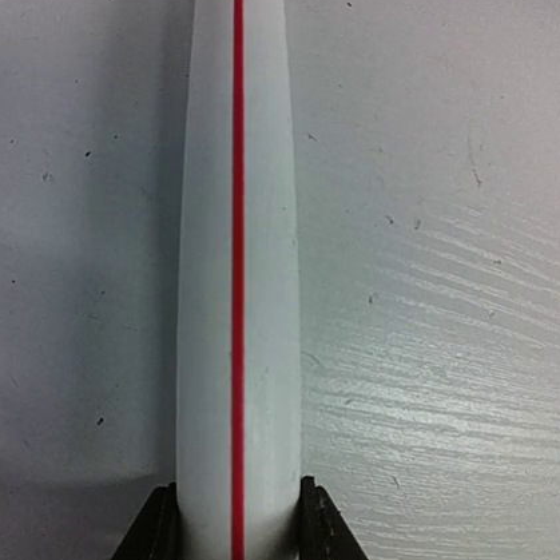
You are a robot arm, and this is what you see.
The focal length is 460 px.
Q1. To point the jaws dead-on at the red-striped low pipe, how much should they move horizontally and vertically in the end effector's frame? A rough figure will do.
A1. Left by 0 centimetres, up by 4 centimetres

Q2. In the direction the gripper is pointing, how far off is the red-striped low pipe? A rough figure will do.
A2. 3 centimetres

